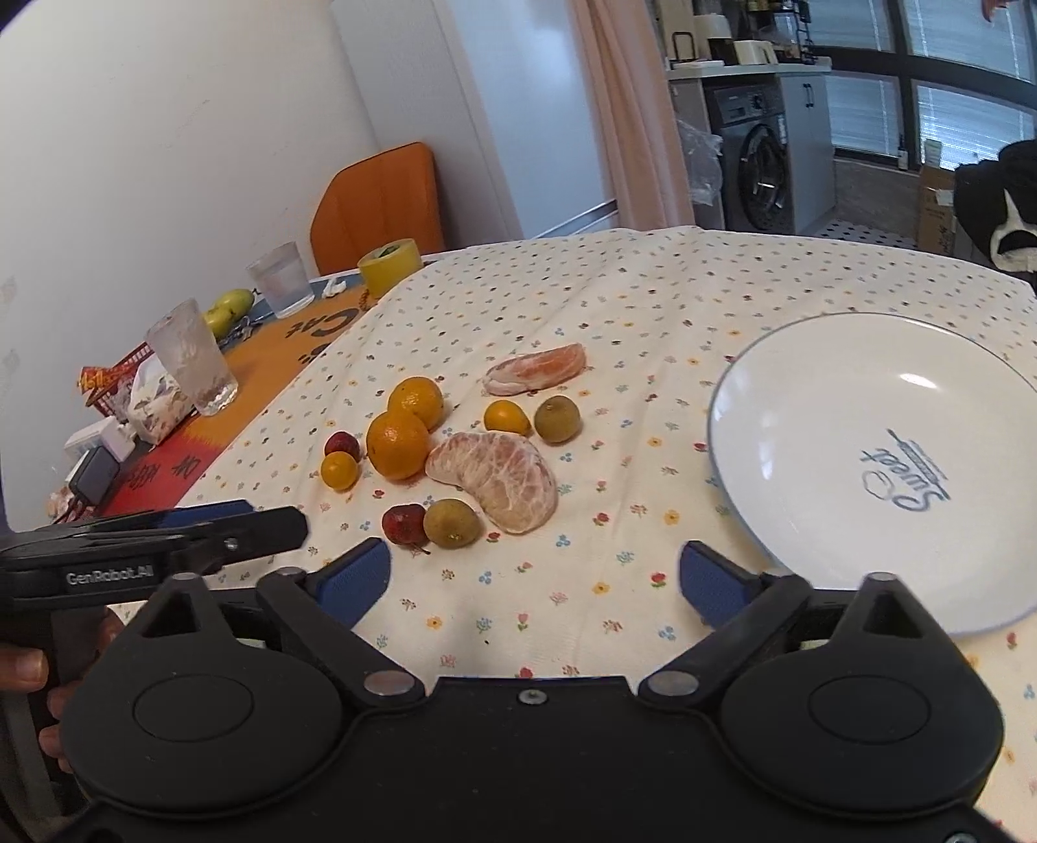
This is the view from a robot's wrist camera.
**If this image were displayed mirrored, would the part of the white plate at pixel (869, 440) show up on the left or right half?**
left

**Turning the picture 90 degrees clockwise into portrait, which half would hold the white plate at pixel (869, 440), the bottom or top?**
bottom

